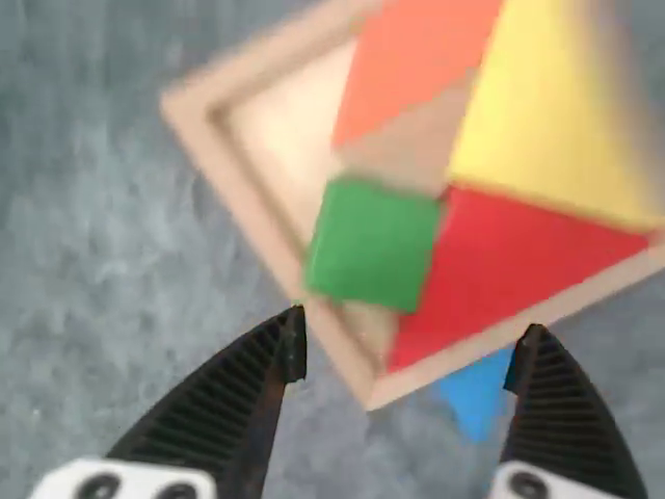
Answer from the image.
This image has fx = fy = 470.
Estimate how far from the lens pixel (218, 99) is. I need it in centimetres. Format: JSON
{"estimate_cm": 13.5}
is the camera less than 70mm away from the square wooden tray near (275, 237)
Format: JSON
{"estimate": false}
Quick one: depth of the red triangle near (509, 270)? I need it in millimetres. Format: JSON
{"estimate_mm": 149}
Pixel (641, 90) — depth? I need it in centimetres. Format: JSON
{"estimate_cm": 14.8}
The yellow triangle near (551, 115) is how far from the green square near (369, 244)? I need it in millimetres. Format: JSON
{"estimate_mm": 65}
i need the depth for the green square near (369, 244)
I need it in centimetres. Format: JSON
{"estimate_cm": 14.2}
